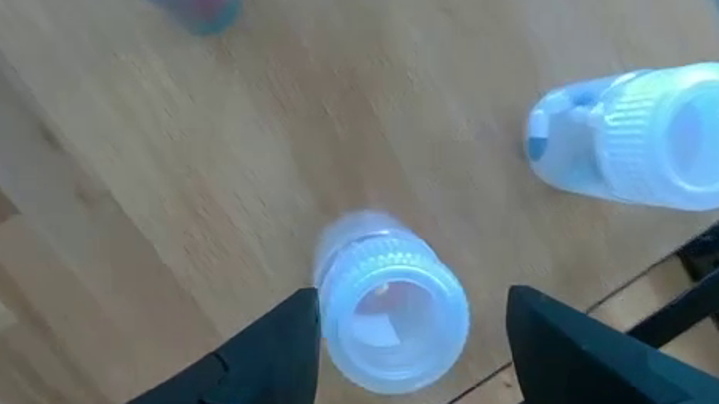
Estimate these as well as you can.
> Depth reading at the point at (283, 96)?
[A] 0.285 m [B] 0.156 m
[B] 0.156 m
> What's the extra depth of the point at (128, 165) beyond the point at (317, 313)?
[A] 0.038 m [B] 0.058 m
[B] 0.058 m
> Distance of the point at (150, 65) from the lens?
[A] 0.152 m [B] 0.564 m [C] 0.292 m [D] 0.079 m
[A] 0.152 m
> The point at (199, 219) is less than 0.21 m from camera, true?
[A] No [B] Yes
[B] Yes
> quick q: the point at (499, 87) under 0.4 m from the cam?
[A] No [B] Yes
[B] Yes
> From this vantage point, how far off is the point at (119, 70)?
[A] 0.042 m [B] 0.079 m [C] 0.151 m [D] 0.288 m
[C] 0.151 m
